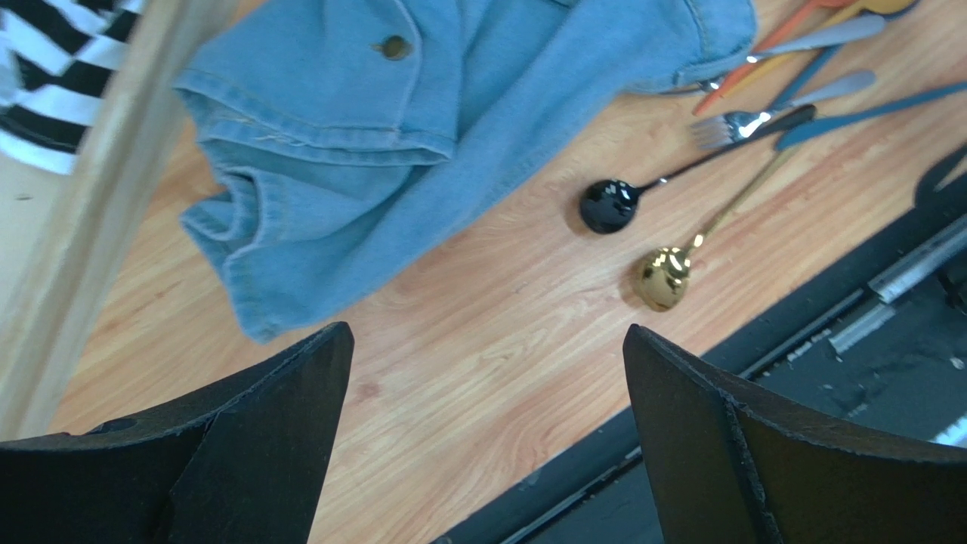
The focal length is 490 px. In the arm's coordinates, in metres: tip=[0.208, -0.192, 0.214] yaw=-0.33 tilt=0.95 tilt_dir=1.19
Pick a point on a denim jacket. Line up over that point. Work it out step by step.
Denim jacket: at (384, 108)
Going straight down, the gripper lands at: (471, 322)
Gap right in the picture ≈ -0.059 m
Gap up in the picture ≈ 0.138 m
Picture right, in the arm's axes = (cos(yaw), sin(yaw)) = (cos(-0.33), sin(-0.33)) = (0.946, -0.324)
Picture up, in the arm's axes = (-sin(yaw), cos(yaw)) = (0.324, 0.946)
Move = gap right × picture right + gap up × picture up = -0.059 × (0.946, -0.324) + 0.138 × (0.324, 0.946) = (-0.011, 0.150) m
New position = tip + move = (0.208, -0.192) + (-0.011, 0.150) = (0.197, -0.042) m
Distance to move = √((-0.011)² + 0.150²) = 0.150 m
Lined up before the move (within 0.02 m)? 0.150 ≥ 0.02, so no
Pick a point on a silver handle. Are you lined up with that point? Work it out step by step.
Silver handle: at (867, 25)
Going straight down, the gripper lands at: (471, 322)
Gap right in the picture ≈ 0.299 m
Gap up in the picture ≈ 0.228 m
Picture right, in the arm's axes = (cos(yaw), sin(yaw)) = (cos(-0.33), sin(-0.33)) = (0.946, -0.324)
Picture up, in the arm's axes = (-sin(yaw), cos(yaw)) = (0.324, 0.946)
Move = gap right × picture right + gap up × picture up = 0.299 × (0.946, -0.324) + 0.228 × (0.324, 0.946) = (0.357, 0.119) m
New position = tip + move = (0.208, -0.192) + (0.357, 0.119) = (0.565, -0.073) m
Distance to move = √(0.357² + 0.119²) = 0.376 m
Lined up (within 0.02 m)? 0.376 ≥ 0.02, so no
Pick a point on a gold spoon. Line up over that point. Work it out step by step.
Gold spoon: at (662, 269)
Going straight down, the gripper lands at: (471, 322)
Gap right in the picture ≈ 0.132 m
Gap up in the picture ≈ 0.039 m
Picture right, in the arm's axes = (cos(yaw), sin(yaw)) = (cos(-0.33), sin(-0.33)) = (0.946, -0.324)
Picture up, in the arm's axes = (-sin(yaw), cos(yaw)) = (0.324, 0.946)
Move = gap right × picture right + gap up × picture up = 0.132 × (0.946, -0.324) + 0.039 × (0.324, 0.946) = (0.138, -0.006) m
New position = tip + move = (0.208, -0.192) + (0.138, -0.006) = (0.346, -0.198) m
Distance to move = √(0.138² + (-0.006)²) = 0.138 m
Lined up before the move (within 0.02 m)? 0.138 ≥ 0.02, so no
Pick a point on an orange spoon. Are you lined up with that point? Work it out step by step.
Orange spoon: at (794, 23)
Going straight down, the gripper lands at: (471, 322)
Gap right in the picture ≈ 0.248 m
Gap up in the picture ≈ 0.233 m
Picture right, in the arm's axes = (cos(yaw), sin(yaw)) = (cos(-0.33), sin(-0.33)) = (0.946, -0.324)
Picture up, in the arm's axes = (-sin(yaw), cos(yaw)) = (0.324, 0.946)
Move = gap right × picture right + gap up × picture up = 0.248 × (0.946, -0.324) + 0.233 × (0.324, 0.946) = (0.310, 0.140) m
New position = tip + move = (0.208, -0.192) + (0.310, 0.140) = (0.518, -0.052) m
Distance to move = √(0.310² + 0.140²) = 0.340 m
Lined up (within 0.02 m)? 0.340 ≥ 0.02, so no
